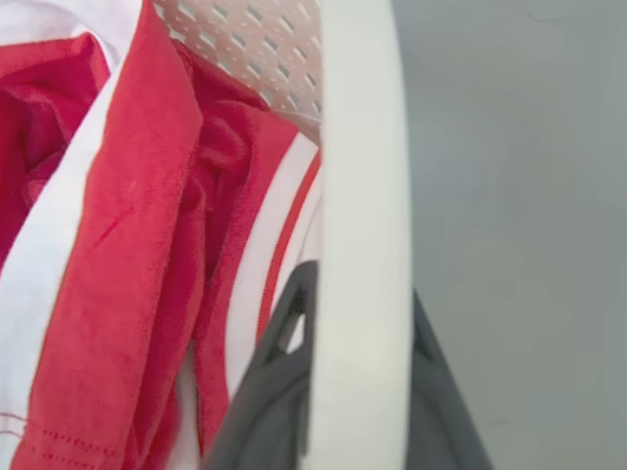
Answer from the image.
Input: Which is nearer in depth, pixel (100, 178) or pixel (611, 155)? Return JSON.
Output: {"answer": "pixel (100, 178)"}
Input: What distance is pixel (1, 45) from the camera at? I need it in metres. Return JSON.
Output: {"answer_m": 0.203}
Input: Is it more than 0.14 m from the camera to pixel (67, 187)? Return JSON.
Output: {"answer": true}
Input: Which sits in front relative to the camera, pixel (539, 139) or pixel (11, 424)? Return JSON.
Output: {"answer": "pixel (11, 424)"}
